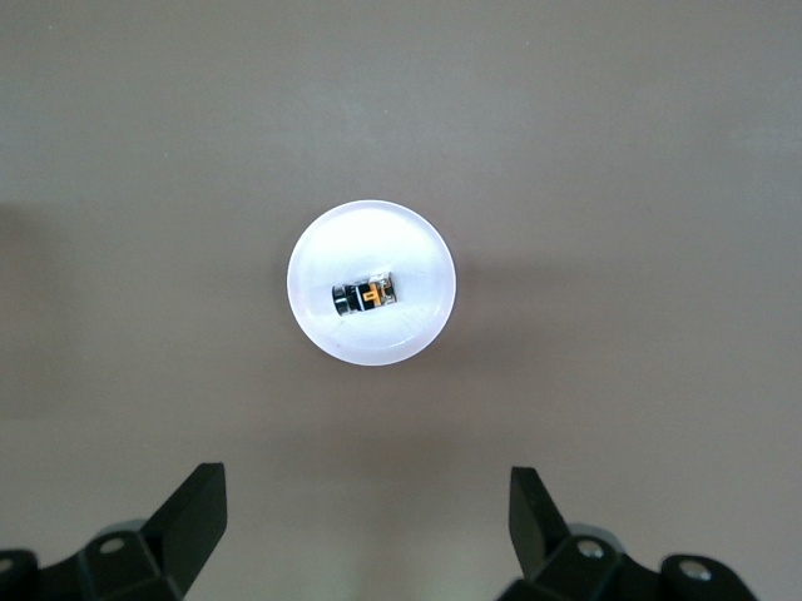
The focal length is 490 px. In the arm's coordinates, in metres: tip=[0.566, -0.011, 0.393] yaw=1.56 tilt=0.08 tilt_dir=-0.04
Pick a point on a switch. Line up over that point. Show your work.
Switch: pixel (365, 297)
Going straight down, the gripper lands at: (391, 291)
Offset right in the picture ~ -0.027 m
Offset up in the picture ~ -0.004 m
Picture right, in the arm's axes = (cos(yaw), sin(yaw)) = (cos(1.56), sin(1.56)) = (0.011, 1.000)
Picture up, in the arm's axes = (-sin(yaw), cos(yaw)) = (-1.000, 0.011)
Move = offset right * picture right + offset up * picture up = -0.027 * (0.011, 1.000) + (-0.004) * (-1.000, 0.011) = (0.004, -0.027) m
New position = tip + move = (0.566, -0.011) + (0.004, -0.027) = (0.570, -0.038) m
Distance to move = sqrt(0.004**2 + (-0.027)**2) = 0.027 m
Lined up already (within 0.02 m)? 0.027 >= 0.02, so no
